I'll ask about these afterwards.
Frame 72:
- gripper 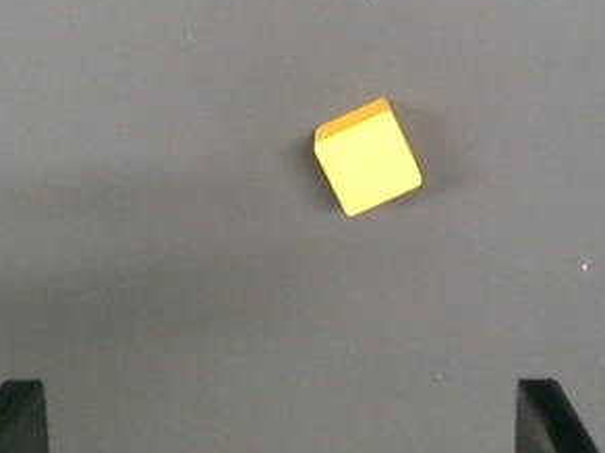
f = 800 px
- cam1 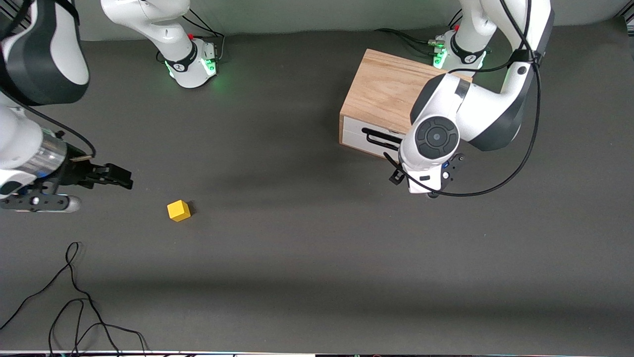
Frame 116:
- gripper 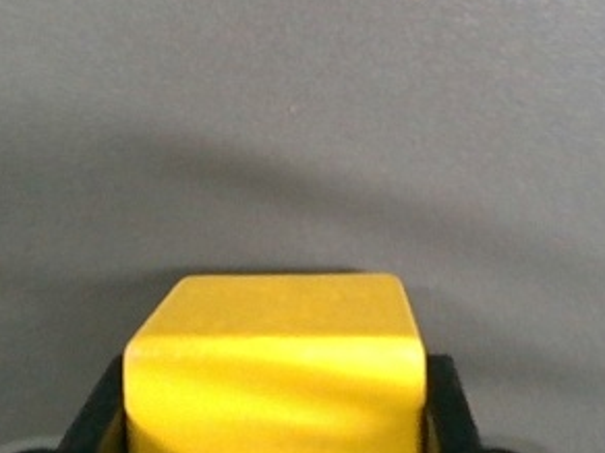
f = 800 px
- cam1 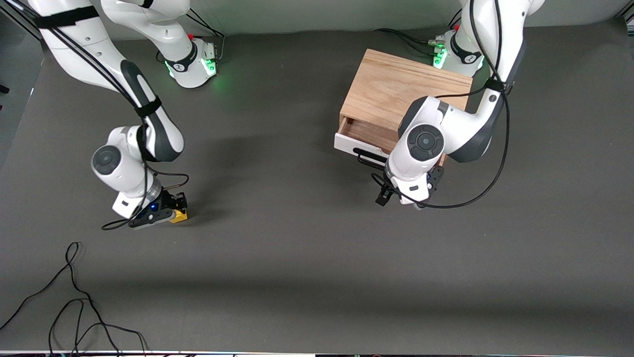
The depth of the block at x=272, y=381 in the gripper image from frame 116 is 13.6 cm.
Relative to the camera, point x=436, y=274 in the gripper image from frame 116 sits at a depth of 20.0 cm.
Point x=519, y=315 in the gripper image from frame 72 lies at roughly 55.8 cm from the camera.
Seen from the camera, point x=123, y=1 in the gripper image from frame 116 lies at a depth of 18.7 cm.
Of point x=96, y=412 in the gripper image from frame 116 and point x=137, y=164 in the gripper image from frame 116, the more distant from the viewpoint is point x=137, y=164 in the gripper image from frame 116.
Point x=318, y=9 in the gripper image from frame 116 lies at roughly 18.7 cm from the camera.
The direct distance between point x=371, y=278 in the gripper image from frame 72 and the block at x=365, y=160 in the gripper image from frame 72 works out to 10.5 cm.
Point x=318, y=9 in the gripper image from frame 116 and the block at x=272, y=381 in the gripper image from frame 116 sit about 9.3 cm from each other.
